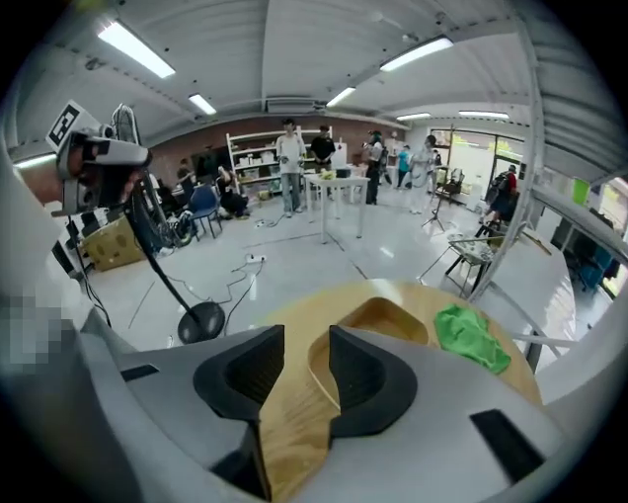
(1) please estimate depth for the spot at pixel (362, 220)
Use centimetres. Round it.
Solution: 189 cm
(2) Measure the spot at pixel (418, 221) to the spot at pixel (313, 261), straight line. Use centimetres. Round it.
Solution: 230 cm
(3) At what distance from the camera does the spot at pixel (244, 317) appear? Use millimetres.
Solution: 1054 mm
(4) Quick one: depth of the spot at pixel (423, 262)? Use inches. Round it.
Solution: 61 in
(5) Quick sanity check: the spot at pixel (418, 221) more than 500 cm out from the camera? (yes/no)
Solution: no
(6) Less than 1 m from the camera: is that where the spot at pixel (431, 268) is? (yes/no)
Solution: no
